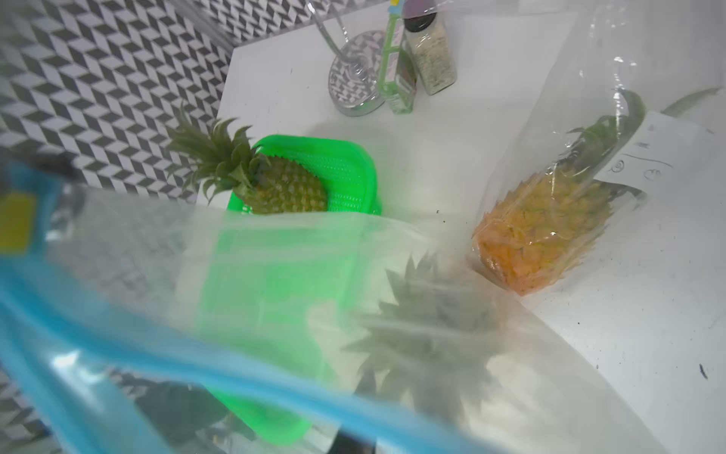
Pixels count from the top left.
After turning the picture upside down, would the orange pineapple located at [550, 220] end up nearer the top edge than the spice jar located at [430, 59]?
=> yes
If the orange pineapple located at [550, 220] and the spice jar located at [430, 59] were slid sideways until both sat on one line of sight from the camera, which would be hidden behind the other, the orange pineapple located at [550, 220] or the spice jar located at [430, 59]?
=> the spice jar
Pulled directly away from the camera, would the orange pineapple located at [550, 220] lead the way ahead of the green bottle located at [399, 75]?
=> no
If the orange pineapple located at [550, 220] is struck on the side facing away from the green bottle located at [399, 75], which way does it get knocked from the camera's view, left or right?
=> left
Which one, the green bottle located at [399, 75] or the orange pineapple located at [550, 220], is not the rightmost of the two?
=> the green bottle
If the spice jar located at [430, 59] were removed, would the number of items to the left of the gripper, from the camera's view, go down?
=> no
